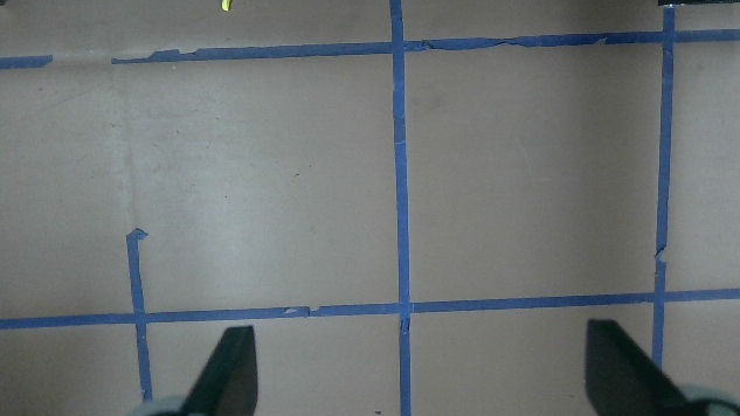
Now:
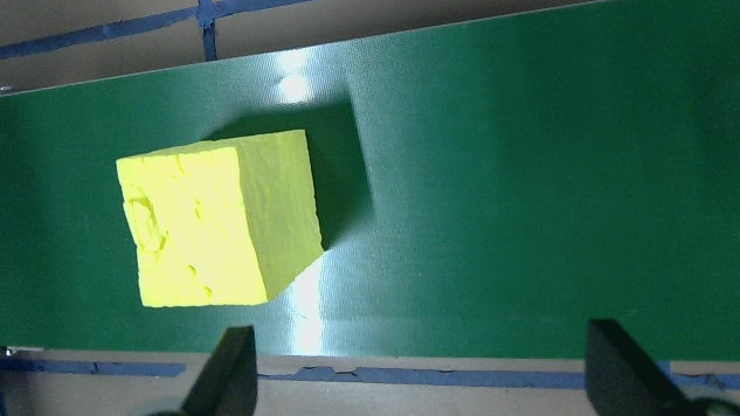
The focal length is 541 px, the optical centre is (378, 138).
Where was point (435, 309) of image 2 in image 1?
out of view
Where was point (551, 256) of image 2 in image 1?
out of view
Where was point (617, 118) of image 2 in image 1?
out of view
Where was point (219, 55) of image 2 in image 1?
out of view
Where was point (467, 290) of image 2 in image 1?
out of view
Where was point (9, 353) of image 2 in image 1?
out of view
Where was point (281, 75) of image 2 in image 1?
out of view
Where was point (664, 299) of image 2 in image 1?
out of view
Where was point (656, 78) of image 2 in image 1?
out of view
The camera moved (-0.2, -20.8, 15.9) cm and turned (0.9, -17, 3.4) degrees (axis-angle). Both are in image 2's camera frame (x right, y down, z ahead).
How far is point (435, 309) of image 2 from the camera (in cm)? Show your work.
Same point in image 1: out of view, so can't triangulate
Depth ≈ 24.7 cm
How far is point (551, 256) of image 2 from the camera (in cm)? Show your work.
Same point in image 1: out of view, so can't triangulate
Depth ≈ 23.2 cm
